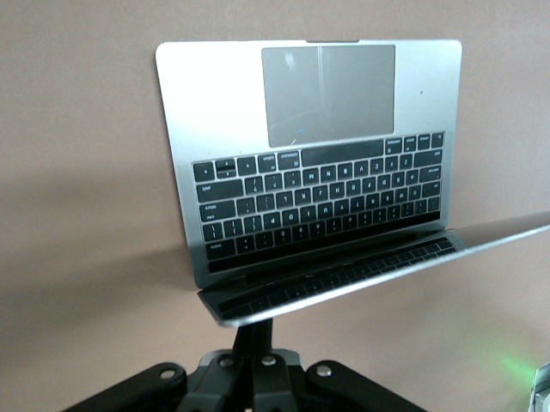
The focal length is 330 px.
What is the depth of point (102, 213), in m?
0.270
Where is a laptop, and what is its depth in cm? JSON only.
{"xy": [312, 146], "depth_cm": 31.5}
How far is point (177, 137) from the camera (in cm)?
27.1
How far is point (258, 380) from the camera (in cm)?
10.3
